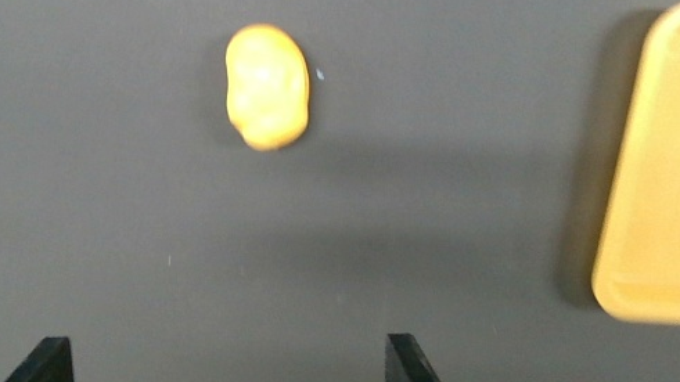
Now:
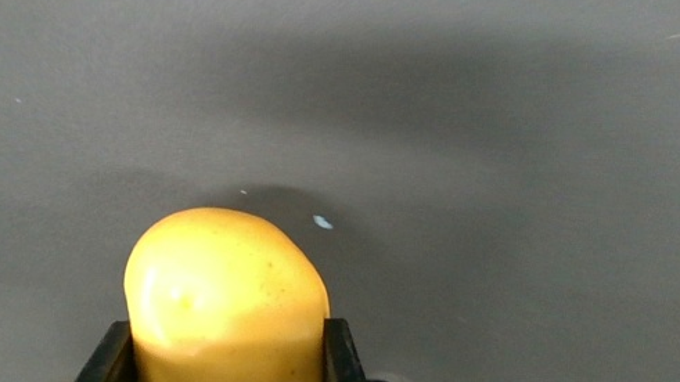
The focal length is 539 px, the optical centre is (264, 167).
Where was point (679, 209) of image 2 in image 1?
[468, 52]
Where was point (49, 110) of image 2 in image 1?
[198, 35]
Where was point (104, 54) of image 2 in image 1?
[223, 8]
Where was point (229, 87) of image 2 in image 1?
[276, 17]
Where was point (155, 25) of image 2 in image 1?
out of view
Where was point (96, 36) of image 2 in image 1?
[219, 0]
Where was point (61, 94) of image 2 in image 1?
[204, 27]
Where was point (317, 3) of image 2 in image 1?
out of view
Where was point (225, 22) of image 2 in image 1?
out of view
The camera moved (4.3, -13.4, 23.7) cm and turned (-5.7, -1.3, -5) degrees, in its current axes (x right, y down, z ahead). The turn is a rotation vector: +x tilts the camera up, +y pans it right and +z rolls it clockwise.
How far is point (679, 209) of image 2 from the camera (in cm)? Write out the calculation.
In image 1: (468, 52)
Lens distortion: small
With the camera's turn undone = (468, 52) rotated by (5.7, 1.3, 5) degrees = (499, 13)
Shift in y = 13 - 209 = -196 px
Pixels from centre = 13 - 167 = -154 px
Depth = (focal length × move down - pixels from centre × move ahead) / shift = (539 × (-13.4) - (-154) × 23.7) / (-196) = (-7222.6 - (-3649.8)) / (-196) = -3572.8 / (-196) = 18.2 cm
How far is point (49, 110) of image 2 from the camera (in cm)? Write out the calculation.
In image 1: (198, 35)
Lens distortion: small
With the camera's turn undone = (198, 35) rotated by (5.7, 1.3, 5) degrees = (223, -28)
Shift in x = 223 - 49 = 174 px
Pixels from centre = 223 - 264 = -41 px
Depth = (focal length × move right - pixels from centre × move ahead) / shift = (539 × 4.3 - (-41) × 23.7) / 174 = (2317.7 - (-971.7)) / 174 = 3289.4 / 174 = 18.9 cm
